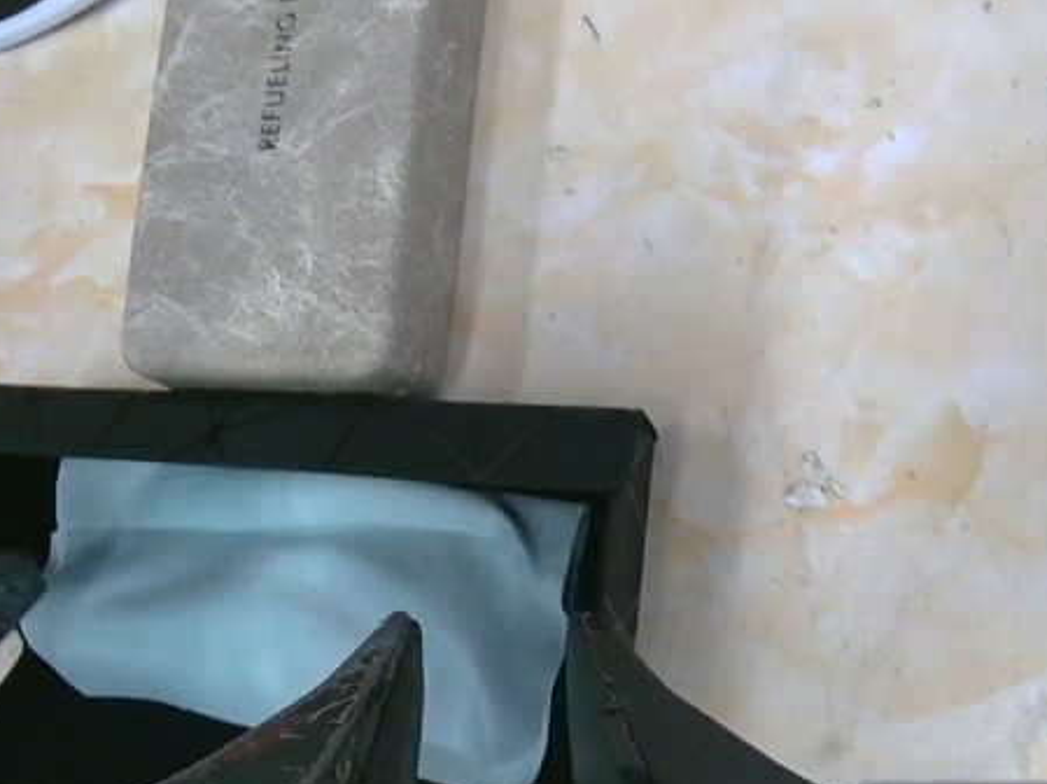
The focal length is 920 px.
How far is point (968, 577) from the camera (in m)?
0.173
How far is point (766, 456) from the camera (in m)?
0.187
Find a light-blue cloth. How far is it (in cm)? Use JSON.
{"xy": [208, 591], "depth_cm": 20.8}
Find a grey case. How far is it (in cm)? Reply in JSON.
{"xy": [306, 159], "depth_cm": 18.8}
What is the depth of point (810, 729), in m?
0.178
